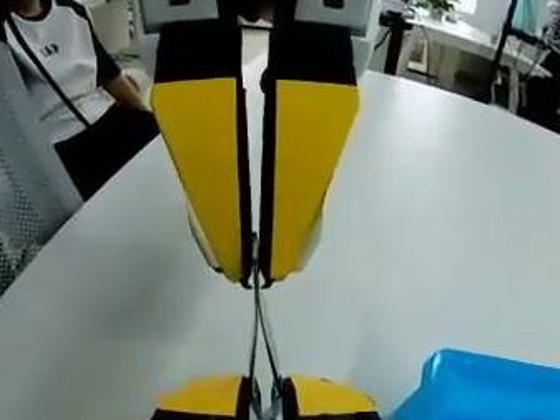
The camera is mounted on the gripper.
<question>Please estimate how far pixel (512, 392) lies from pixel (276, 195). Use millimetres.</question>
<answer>I get 160 millimetres.</answer>
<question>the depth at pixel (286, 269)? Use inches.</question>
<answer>3 inches, roughly.</answer>
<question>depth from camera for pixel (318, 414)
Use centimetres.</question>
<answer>Pixel (318, 414) sits about 8 centimetres away.</answer>
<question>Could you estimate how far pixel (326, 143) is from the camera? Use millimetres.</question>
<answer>Approximately 78 millimetres.</answer>
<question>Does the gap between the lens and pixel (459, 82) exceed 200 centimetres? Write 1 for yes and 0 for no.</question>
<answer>1</answer>
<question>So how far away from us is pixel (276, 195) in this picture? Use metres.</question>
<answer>It's roughly 0.08 metres from the lens.</answer>
